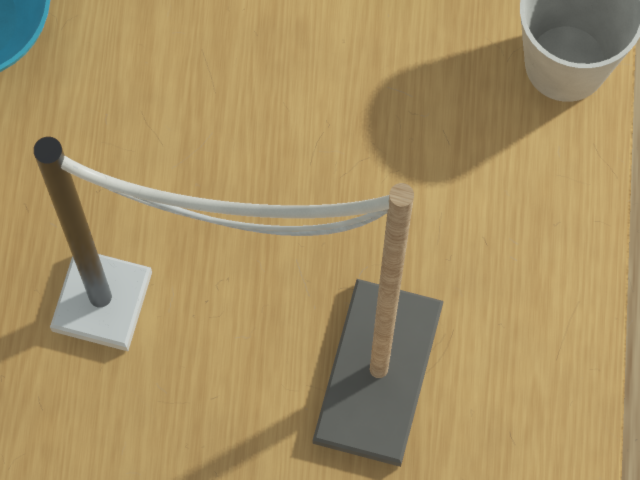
**am i right that the cup @ 576,42 is further from camera than point 40,149
Answer yes or no.**
Yes.

**am i right that point 285,166 is further from camera than point 632,442
Answer yes or no.**
No.

**What is the direct line distance between the cup @ 576,42 and point 339,364? Answer in metres. Number only.**
0.29

**Is the camera more than 0.57m away from point 339,364? Answer yes or no.**
Yes.

